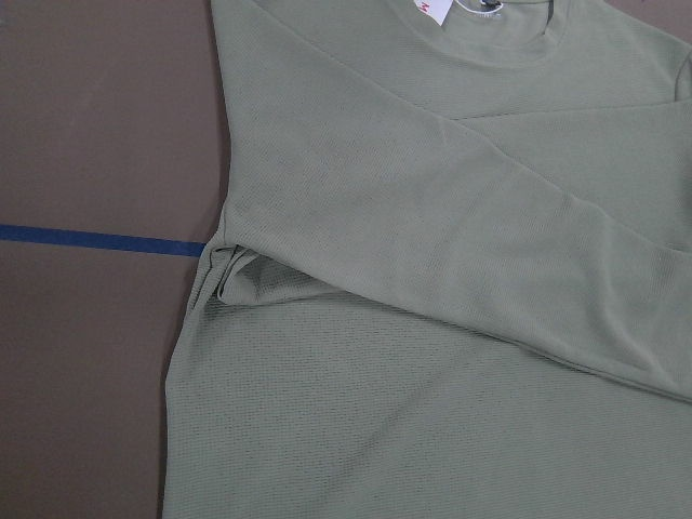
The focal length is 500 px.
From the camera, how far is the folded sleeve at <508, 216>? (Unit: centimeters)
Looks like 41.0 cm.
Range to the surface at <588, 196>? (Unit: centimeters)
Depth: 44.1 cm.
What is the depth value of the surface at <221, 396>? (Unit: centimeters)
31.5 cm or so.
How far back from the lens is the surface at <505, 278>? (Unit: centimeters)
About 39.3 cm from the camera.
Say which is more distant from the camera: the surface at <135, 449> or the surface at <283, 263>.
The surface at <283, 263> sits farther back.
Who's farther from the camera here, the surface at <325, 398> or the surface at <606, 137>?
The farther one is the surface at <606, 137>.
